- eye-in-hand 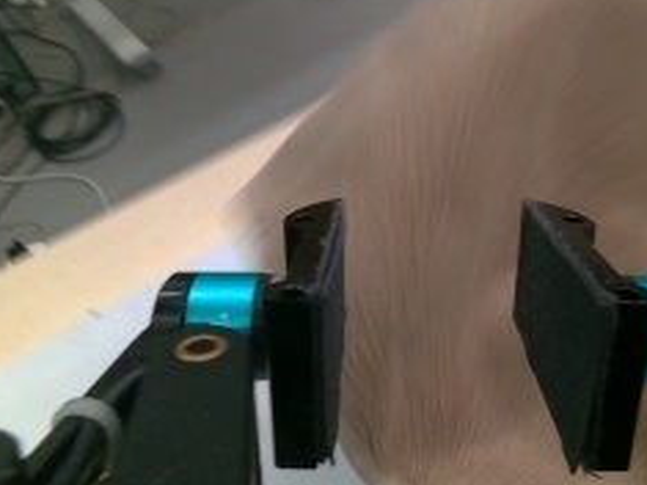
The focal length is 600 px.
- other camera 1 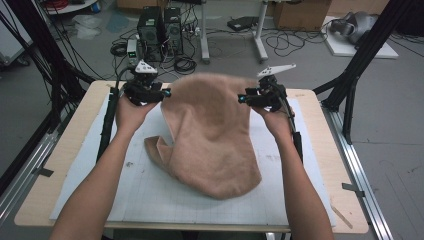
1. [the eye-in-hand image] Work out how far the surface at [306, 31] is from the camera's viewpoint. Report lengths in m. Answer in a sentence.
I'd say 1.53 metres.
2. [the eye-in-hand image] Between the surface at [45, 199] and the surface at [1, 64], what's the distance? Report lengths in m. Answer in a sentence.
I'd say 0.38 metres.
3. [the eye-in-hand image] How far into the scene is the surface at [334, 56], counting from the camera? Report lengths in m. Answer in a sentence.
The surface at [334, 56] sits about 1.46 metres away.
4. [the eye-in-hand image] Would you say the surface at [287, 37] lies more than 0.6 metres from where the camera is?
Yes
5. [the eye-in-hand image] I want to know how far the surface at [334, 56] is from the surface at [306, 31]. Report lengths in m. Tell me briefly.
About 0.13 metres, straight-line.
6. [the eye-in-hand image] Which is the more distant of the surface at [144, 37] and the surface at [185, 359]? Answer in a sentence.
It would be the surface at [144, 37].
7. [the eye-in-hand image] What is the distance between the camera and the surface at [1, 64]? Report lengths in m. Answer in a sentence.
I'd say 1.44 metres.
